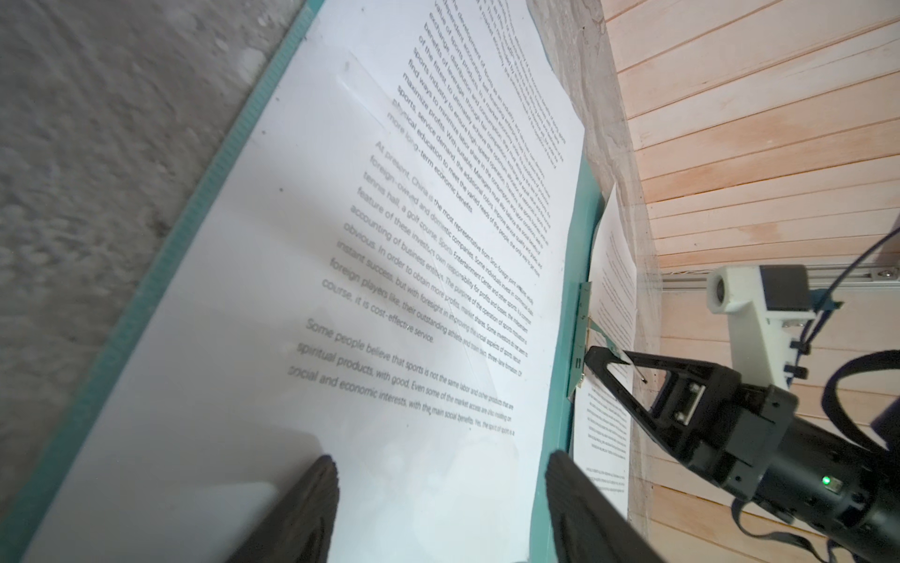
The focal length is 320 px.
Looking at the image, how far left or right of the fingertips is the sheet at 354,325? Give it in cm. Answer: 2.8 cm to the left
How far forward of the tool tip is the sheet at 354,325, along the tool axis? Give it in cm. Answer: around 2.8 cm
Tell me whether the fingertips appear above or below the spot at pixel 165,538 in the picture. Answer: above
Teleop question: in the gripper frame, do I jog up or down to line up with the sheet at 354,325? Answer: up
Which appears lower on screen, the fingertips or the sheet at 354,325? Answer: the fingertips
